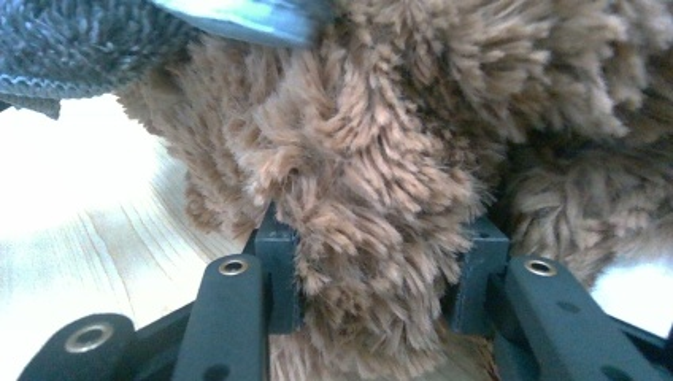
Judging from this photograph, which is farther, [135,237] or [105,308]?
[135,237]

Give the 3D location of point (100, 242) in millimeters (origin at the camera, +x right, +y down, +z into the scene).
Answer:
(-141, 30, 205)

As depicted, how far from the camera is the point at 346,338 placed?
0.274 ft

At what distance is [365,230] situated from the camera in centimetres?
7.3

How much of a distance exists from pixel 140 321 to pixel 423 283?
0.141 meters

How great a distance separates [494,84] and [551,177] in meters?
0.030

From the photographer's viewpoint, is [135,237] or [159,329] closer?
[159,329]

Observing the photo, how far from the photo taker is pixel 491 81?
0.221ft

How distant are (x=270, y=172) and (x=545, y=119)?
0.197 feet

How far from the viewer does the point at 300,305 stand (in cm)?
8.0

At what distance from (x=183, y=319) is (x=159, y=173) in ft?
0.652

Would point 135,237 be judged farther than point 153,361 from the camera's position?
Yes

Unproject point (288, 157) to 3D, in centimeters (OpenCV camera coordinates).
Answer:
(-1.1, -0.8, 7.8)

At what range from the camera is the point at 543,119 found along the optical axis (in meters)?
0.072

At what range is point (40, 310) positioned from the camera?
0.594 feet

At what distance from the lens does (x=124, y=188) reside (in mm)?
238

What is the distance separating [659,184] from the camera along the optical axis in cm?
7.4

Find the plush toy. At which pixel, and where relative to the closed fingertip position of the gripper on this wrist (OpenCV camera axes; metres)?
[373,159], offset (-0.001, -0.015, -0.041)
